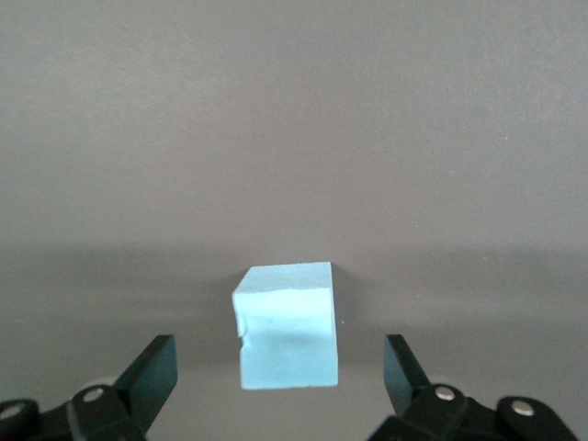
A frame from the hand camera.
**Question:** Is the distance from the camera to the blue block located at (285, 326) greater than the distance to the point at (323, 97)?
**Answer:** no

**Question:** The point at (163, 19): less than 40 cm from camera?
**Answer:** yes

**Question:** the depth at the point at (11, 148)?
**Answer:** 25.2 cm

